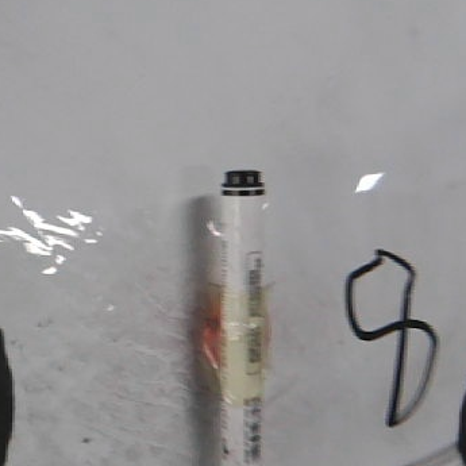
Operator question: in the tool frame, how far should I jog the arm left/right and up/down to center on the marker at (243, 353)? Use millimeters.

right: 2 mm, down: 69 mm

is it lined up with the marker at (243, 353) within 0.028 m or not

no

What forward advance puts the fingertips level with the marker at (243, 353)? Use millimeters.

roughly 110 mm

